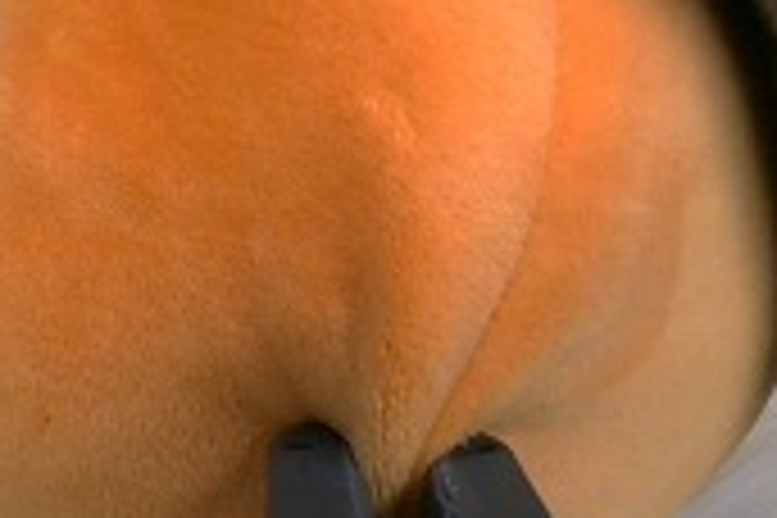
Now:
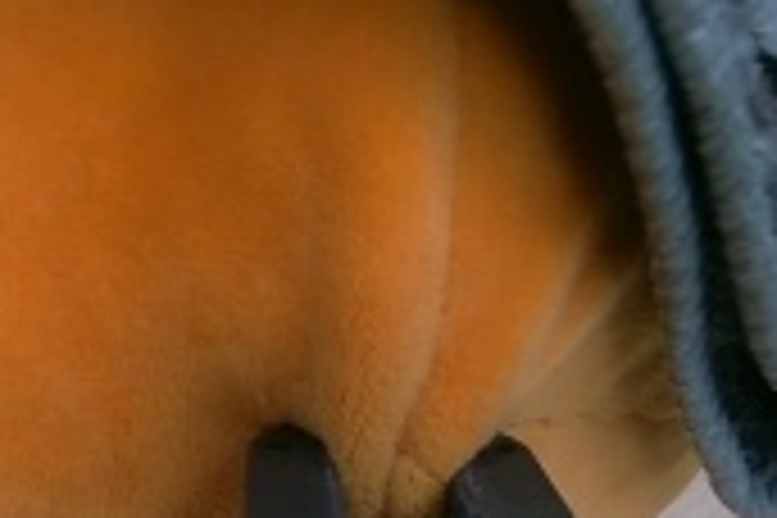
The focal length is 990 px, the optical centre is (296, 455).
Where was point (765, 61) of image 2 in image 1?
moved
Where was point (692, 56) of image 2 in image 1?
moved
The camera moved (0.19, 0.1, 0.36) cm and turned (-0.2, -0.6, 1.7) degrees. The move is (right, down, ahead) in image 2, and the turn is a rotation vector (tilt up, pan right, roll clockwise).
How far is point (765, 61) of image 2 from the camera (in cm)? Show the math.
In image 1: it moved, so can't triangulate
Estimated depth: about 9.1 cm
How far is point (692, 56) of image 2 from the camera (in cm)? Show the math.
In image 1: it moved, so can't triangulate
Estimated depth: about 8.7 cm
